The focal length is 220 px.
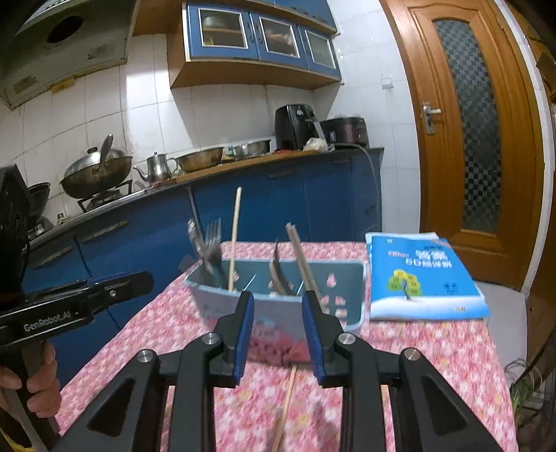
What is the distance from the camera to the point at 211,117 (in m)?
1.11

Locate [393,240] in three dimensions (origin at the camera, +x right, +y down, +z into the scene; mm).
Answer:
(262, 29, 455)

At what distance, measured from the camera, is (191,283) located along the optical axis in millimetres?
223

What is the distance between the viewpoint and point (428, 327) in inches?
8.52

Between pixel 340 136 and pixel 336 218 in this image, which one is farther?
pixel 340 136

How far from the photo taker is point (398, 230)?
141.0cm

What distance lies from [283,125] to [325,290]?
3.638 ft

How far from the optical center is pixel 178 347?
258 millimetres

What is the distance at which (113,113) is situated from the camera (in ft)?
2.51

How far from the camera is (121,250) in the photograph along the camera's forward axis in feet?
1.68

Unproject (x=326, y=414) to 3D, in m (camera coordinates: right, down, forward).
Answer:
(0.046, 0.174, 0.148)

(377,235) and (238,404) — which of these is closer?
(238,404)

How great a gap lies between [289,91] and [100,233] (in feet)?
4.88

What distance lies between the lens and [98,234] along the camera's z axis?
1.485 feet

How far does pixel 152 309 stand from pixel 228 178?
481mm

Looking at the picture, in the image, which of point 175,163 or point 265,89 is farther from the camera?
point 265,89

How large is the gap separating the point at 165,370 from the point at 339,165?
1124 mm
